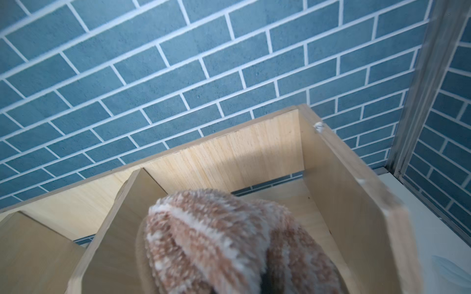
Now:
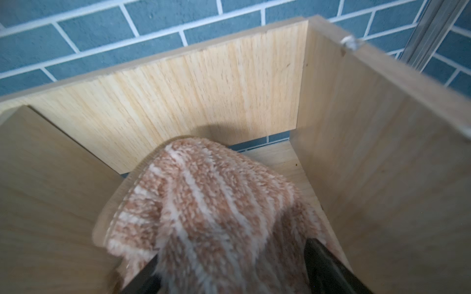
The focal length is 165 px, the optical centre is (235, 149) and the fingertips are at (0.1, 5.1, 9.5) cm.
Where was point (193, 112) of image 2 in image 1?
[230, 164]
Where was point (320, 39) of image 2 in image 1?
[305, 121]
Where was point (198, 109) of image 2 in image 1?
[233, 162]
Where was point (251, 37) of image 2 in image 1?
[264, 121]
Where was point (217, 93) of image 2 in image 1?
[245, 152]
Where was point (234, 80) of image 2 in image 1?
[256, 144]
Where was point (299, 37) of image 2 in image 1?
[294, 117]
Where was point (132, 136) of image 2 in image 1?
[192, 181]
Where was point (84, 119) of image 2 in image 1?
[167, 173]
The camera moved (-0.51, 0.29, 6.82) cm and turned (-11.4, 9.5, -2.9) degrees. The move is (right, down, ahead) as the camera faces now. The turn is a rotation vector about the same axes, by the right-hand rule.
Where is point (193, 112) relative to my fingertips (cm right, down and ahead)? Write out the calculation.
Same point in image 1: (230, 164)
Lens distortion: small, but non-square pixels can throw off triangulation
Estimated depth ≈ 13.4 cm
Right of the camera ≈ -3.4 cm
Down from the camera ≈ -2.8 cm
From the fingertips = (right, down, depth) − fingertips = (-3.4, -2.8, 13.4) − (0.1, 5.1, 9.5) = (-3.5, -7.9, 3.9) cm
If I closed now, would that point be between the fingertips? no
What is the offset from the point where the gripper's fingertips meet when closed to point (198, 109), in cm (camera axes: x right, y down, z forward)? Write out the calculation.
Same point in image 1: (233, 162)
Lens distortion: small, but non-square pixels can throw off triangulation
Estimated depth ≈ 13.3 cm
Right of the camera ≈ -3.0 cm
Down from the camera ≈ -3.0 cm
From the fingertips = (right, down, depth) − fingertips = (-3.0, -3.0, 13.3) − (0.1, 5.1, 9.5) = (-3.1, -8.1, 3.8) cm
If I closed now, would that point be between the fingertips? no
